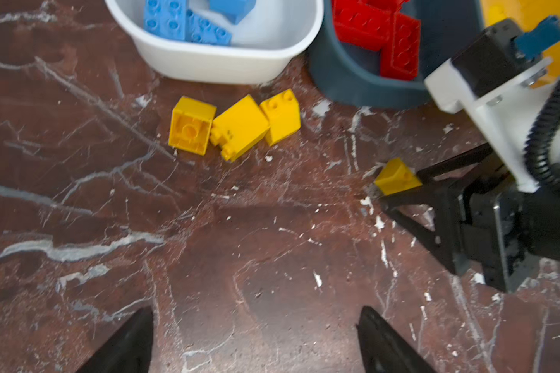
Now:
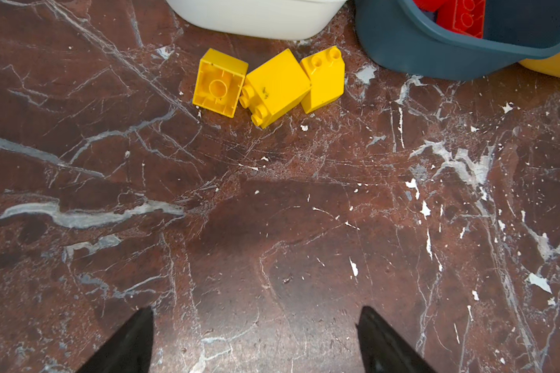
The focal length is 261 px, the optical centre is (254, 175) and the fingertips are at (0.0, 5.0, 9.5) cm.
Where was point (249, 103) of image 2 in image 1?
[218, 141]
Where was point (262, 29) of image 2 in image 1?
[227, 78]
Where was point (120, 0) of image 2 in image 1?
[102, 57]
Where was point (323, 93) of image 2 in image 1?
[281, 129]
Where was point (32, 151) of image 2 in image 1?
[27, 195]
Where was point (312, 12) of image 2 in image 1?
[266, 65]
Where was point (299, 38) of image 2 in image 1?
[261, 82]
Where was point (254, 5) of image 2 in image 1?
[217, 64]
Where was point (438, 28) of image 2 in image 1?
[369, 76]
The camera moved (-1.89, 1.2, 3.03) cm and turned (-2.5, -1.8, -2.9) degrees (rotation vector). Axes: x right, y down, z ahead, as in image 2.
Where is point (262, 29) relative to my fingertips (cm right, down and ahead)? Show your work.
Same point in image 1: (227, 78)
Lens distortion: small
With the camera's turn undone = (227, 78) rotated by (2.5, 1.8, 2.9) degrees = (240, 64)
Parallax in y = 64 − 29 = 35 px
Pixels from centre = 64 − 175 = -111 px
Depth = (focal length × move down − pixels from centre × move ahead) / parallax = (261 × 1.2 − (-111) × 3.03) / 35 = (313.2 − (-336.33)) / 35 = 649.53 / 35 = 18.6 cm
Right of the camera ≈ 0.6 cm
Down from the camera ≈ -9.8 cm
Offset = (right, down, depth) − fingertips = (0.6, -9.8, 18.6) − (0.0, 5.0, 9.5) = (0.6, -14.8, 9.1) cm
Between the fingers? no
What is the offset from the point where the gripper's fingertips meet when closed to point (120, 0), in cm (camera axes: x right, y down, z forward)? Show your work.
Same point in image 1: (102, 57)
Lens distortion: small
With the camera's turn undone = (102, 57) rotated by (2.5, 1.8, 2.9) degrees = (116, 38)
Parallax in y = 38 − 0 = 38 px
Pixels from centre = 38 − 175 = -137 px
Depth = (focal length × move down − pixels from centre × move ahead) / parallax = (261 × 1.2 − (-137) × 3.03) / 38 = (313.2 − (-415.11)) / 38 = 728.31 / 38 = 19.2 cm
Right of the camera ≈ -9.9 cm
Down from the camera ≈ -12.1 cm
Offset = (right, down, depth) − fingertips = (-9.9, -12.1, 19.2) − (0.0, 5.0, 9.5) = (-9.9, -17.1, 9.7) cm
Between the fingers? no
